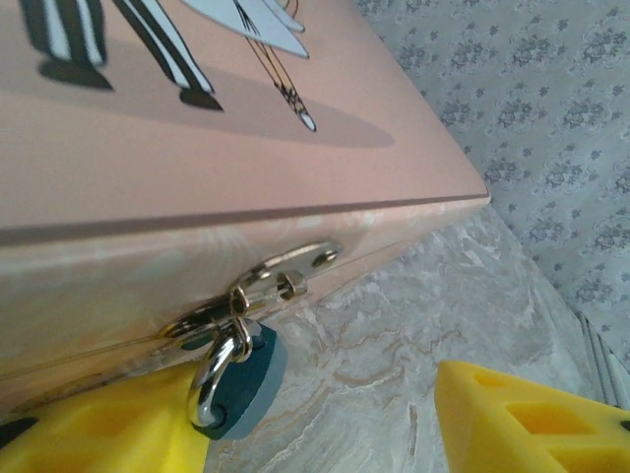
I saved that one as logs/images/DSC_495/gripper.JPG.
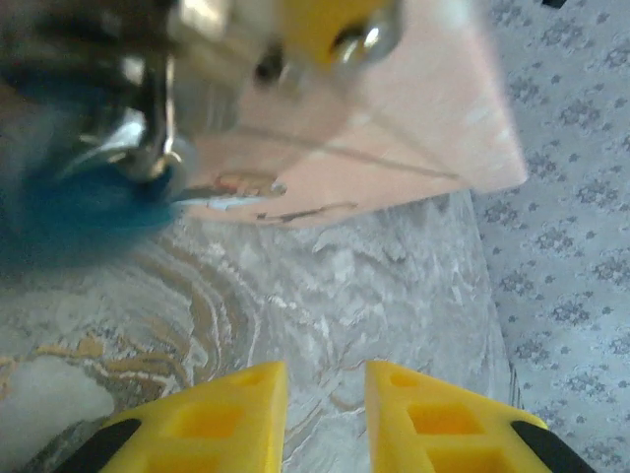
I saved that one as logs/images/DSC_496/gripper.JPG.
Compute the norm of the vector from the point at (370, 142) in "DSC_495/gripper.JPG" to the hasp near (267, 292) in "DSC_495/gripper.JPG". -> distance from the point at (370, 142) in "DSC_495/gripper.JPG" to the hasp near (267, 292) in "DSC_495/gripper.JPG" is roughly 0.040 metres
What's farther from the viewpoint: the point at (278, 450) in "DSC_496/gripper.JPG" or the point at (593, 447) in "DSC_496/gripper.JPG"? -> Comparing the point at (278, 450) in "DSC_496/gripper.JPG" with the point at (593, 447) in "DSC_496/gripper.JPG", the object at greater depth is the point at (593, 447) in "DSC_496/gripper.JPG".
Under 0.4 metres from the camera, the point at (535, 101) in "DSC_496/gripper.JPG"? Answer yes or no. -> No
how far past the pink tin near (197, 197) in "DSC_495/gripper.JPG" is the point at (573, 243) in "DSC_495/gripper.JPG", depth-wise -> The depth gap between the pink tin near (197, 197) in "DSC_495/gripper.JPG" and the farther point at (573, 243) in "DSC_495/gripper.JPG" is 0.542 metres.
